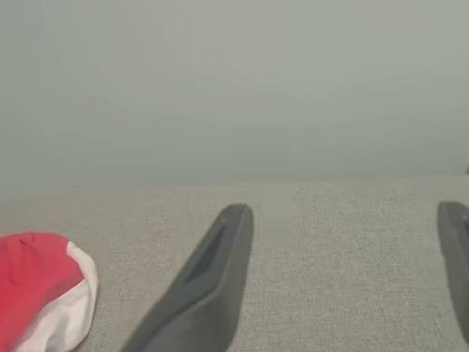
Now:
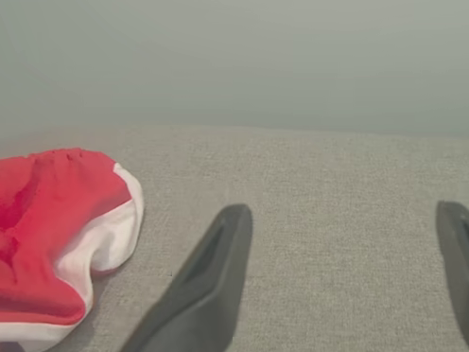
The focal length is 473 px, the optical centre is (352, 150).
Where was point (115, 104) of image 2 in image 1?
[73, 166]
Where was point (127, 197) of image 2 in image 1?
[80, 277]
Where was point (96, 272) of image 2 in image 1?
out of view
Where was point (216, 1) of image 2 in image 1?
[165, 60]
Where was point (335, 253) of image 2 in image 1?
[282, 311]
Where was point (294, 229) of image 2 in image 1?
[244, 291]
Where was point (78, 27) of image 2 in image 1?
[29, 96]
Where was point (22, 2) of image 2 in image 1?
out of view
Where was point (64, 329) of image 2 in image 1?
out of view
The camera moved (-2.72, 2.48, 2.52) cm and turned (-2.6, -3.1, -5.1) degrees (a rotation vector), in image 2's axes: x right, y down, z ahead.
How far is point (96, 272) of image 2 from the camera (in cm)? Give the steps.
Same point in image 1: out of view, so can't triangulate
Depth by eye ~ 26.1 cm
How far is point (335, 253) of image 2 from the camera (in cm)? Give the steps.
Same point in image 1: (282, 311)
Lens distortion: small
With the camera's turn undone = (282, 311) rotated by (2.6, 3.1, 5.1) degrees = (296, 281)
Parallax in x = 296 - 335 = -39 px
Pixels from centre = 296 - 352 = -56 px
Depth = (focal length * move right - pixels from centre * move ahead) / parallax = (473 * (-2.72) - (-56) * 2.52) / (-39) = (-1286.56 - (-141.12)) / (-39) = -1145.44 / (-39) = 29.4 cm
